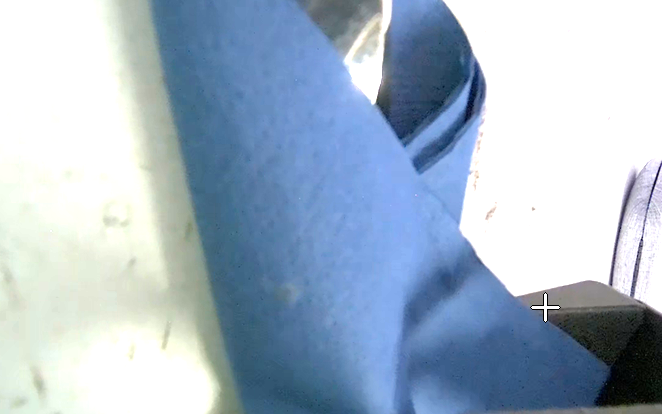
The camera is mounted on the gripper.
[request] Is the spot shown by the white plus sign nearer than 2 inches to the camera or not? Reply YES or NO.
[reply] NO
